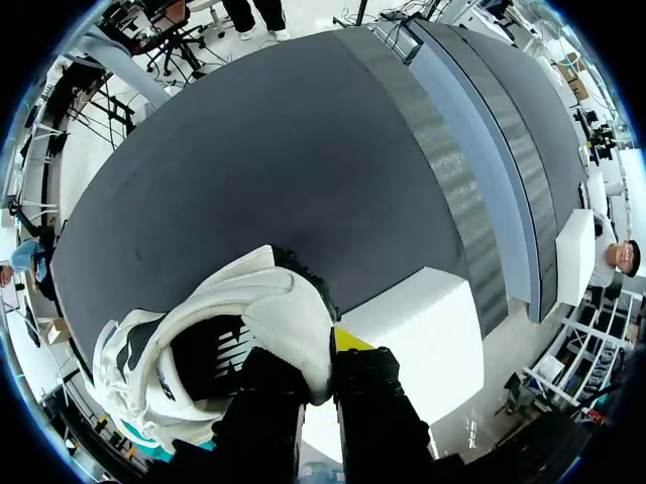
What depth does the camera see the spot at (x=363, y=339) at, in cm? 28.8 cm.
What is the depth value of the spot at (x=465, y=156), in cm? 40.4 cm.
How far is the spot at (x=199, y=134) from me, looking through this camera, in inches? 14.6 in.
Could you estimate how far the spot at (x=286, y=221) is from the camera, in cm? 39.5 cm.
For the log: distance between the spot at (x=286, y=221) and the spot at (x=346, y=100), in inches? 11.7 in.
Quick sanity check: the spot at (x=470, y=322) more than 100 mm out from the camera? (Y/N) Y.
